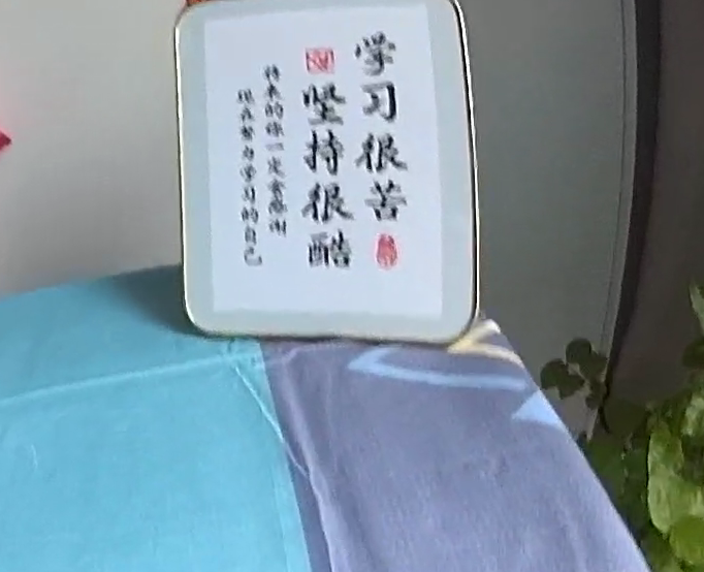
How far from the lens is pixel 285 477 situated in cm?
29.5

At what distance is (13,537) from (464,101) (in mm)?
360

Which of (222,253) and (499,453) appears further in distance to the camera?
(222,253)

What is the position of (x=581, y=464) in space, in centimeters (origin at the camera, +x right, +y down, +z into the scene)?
(12.0, 8.1, 30.2)

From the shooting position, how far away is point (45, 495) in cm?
28.5

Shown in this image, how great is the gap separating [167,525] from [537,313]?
2.314 feet

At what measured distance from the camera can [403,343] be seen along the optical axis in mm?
403

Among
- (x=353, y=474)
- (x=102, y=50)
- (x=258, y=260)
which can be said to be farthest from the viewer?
(x=102, y=50)

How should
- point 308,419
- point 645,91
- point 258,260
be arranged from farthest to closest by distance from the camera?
point 645,91 > point 258,260 > point 308,419

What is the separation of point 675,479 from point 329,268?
0.30 m

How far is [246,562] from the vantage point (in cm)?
24.8

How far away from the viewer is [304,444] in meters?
0.32

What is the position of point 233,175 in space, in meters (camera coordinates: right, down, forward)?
(-0.074, -0.074, 0.412)

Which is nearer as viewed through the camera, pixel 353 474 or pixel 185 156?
pixel 353 474

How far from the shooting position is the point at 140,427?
331 millimetres

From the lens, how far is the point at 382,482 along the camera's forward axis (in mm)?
292

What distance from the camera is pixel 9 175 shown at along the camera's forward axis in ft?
2.16

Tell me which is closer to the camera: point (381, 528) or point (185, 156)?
point (381, 528)

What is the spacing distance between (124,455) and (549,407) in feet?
0.78

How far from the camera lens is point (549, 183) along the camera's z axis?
2.618 ft

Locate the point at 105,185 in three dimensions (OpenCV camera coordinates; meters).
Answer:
(-0.272, -0.126, 0.693)

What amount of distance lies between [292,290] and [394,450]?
0.14 meters

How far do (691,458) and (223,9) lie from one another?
48.0cm
